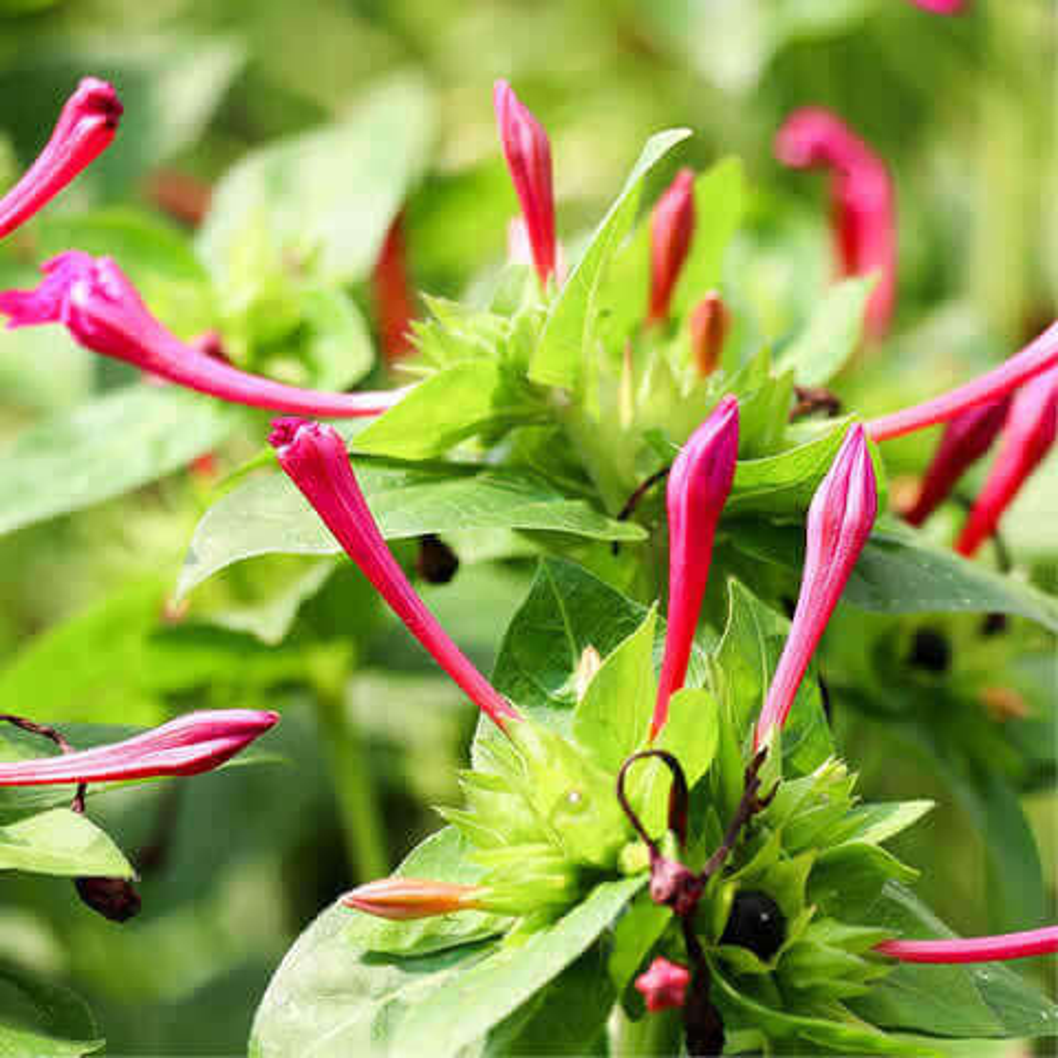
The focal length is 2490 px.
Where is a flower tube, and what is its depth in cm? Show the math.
Position in the image: (695, 538)
Endpoints: (651, 737), (726, 397)
Span in pixels = sqrt((726 - 651)^2 + (737 - 397)^2) = 348 px
Real span: about 4.0 cm
Depth = focal length * real span / span in pixels = 2490 * 4.0 / 348 = 28.6 cm
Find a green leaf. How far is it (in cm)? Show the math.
Position in the image: (393, 510)
Endpoints: (195, 532), (635, 527)
Span in pixels = sqrt((635 - 195)^2 + (532 - 527)^2) = 440 px
Real span: about 5.5 cm
Depth = focal length * real span / span in pixels = 2490 * 5.5 / 440 = 31.1 cm
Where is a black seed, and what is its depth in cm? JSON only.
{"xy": [757, 924], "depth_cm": 28.3}
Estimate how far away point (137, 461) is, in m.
0.38
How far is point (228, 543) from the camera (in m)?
0.31
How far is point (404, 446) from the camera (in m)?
0.32
